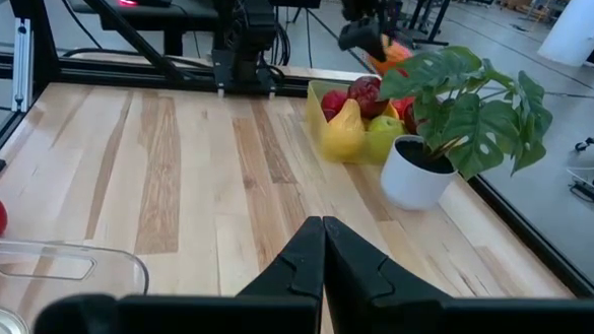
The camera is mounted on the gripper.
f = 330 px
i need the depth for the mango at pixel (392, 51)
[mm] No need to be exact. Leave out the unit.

495

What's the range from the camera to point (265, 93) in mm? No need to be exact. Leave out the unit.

709

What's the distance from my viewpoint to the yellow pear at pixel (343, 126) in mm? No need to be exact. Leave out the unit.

546

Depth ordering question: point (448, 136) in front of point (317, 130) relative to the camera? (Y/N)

Y

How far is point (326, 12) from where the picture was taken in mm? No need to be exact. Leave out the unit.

5158

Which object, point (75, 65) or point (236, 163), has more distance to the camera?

point (75, 65)

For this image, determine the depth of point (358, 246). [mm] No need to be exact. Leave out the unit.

80

